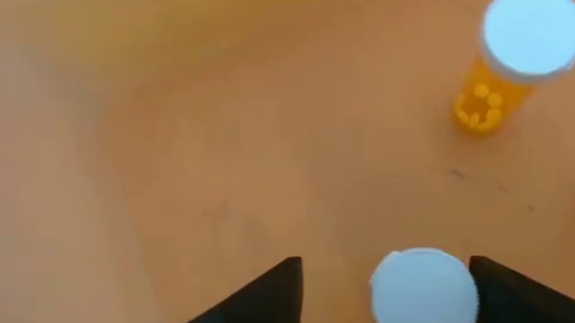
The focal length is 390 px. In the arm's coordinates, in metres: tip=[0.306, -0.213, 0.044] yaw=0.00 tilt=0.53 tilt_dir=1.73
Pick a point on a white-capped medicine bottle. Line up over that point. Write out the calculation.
White-capped medicine bottle: pixel (424, 301)
Spot straight below the gripper: (384, 270)
Gap right in the picture ≈ 0.010 m
Gap up in the picture ≈ -0.007 m
Picture right, in the arm's axes = (cos(yaw), sin(yaw)) = (cos(0.00), sin(0.00)) = (1.000, 0.000)
Picture up, in the arm's axes = (-sin(yaw), cos(yaw)) = (0.000, 1.000)
Move = gap right * picture right + gap up * picture up = 0.010 * (1.000, 0.000) + (-0.007) * (0.000, 1.000) = (0.010, -0.007) m
New position = tip + move = (0.306, -0.213) + (0.010, -0.007) = (0.316, -0.220) m
Distance to move = sqrt(0.010^2 + (-0.007)^2) = 0.012 m
Lined up before the move (within 0.02 m)? 0.012 < 0.02, so yes
